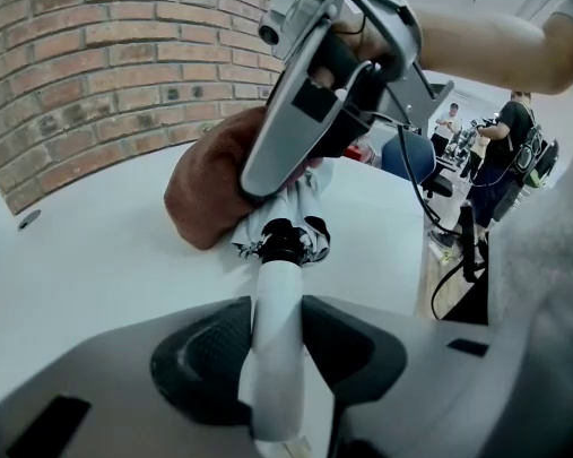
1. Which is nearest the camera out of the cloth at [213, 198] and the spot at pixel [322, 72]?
spot at pixel [322, 72]
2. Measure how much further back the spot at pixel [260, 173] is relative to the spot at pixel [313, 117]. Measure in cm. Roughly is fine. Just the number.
2
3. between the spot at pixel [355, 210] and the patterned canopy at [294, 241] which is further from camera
spot at pixel [355, 210]
